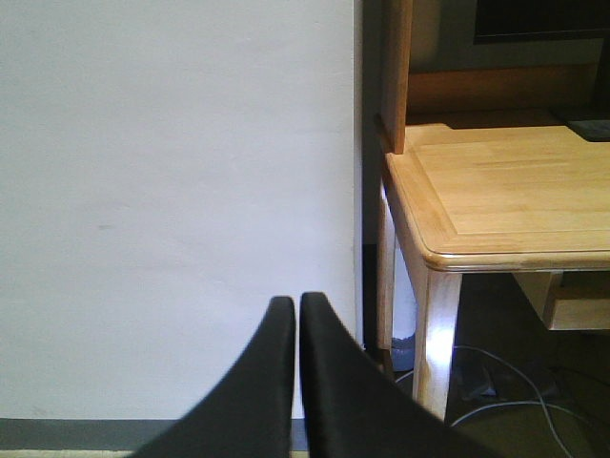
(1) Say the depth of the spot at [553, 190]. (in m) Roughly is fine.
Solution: It's about 0.61 m away.
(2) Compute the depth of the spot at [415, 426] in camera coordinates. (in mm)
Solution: About 65 mm.
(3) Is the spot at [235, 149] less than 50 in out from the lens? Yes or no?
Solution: Yes
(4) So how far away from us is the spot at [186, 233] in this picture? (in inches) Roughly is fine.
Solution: The depth is 33 in.
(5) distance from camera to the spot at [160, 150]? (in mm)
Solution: Approximately 761 mm.
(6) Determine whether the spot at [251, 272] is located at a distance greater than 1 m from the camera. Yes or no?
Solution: No
